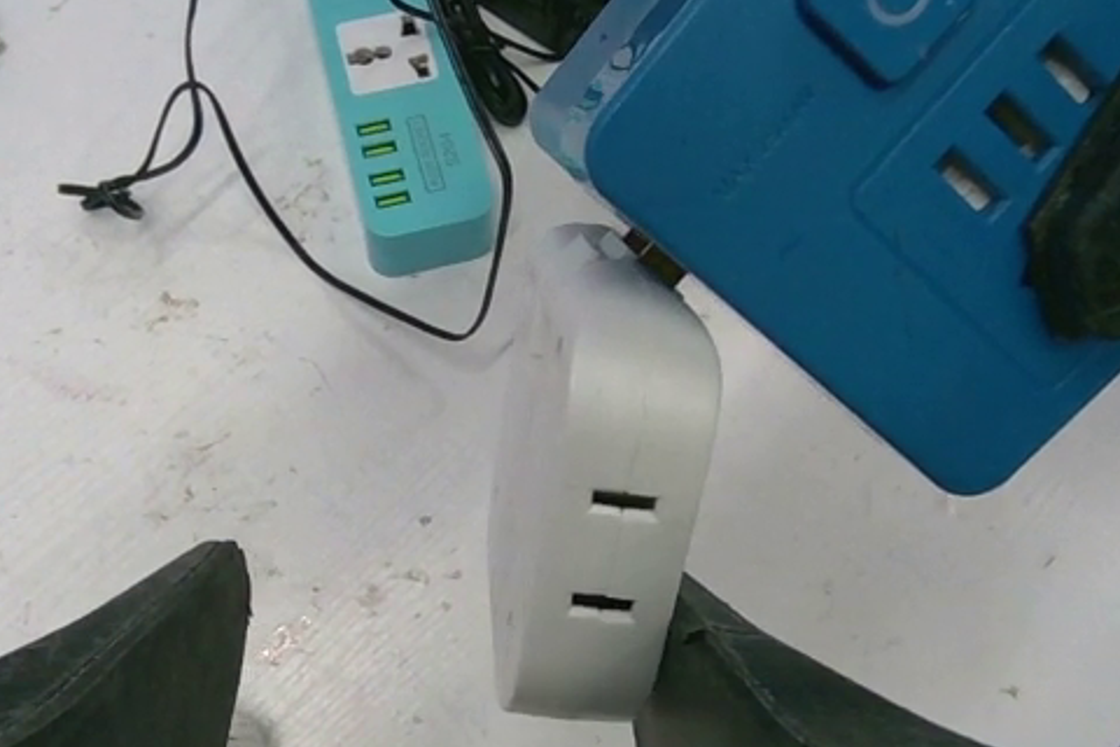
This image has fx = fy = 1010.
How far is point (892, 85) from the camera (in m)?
0.09
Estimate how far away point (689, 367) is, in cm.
10.5
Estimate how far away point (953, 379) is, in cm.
10.2
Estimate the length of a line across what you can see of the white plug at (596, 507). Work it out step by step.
True size ≈ 5.4 cm
Endpoints: (567, 716), (633, 256)
Size in the image = √((633 - 567)² + (716 - 256)²) = 465 px
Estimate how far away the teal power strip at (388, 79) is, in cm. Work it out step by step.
True size ≈ 4.7 cm
Endpoints: (331, 93), (452, 64)
Size in the image = √((452 - 331)² + (93 - 64)²) = 124 px
Depth = focal length · true size / size in the image = 1010 · 4.7 / 124 = 38.3 cm
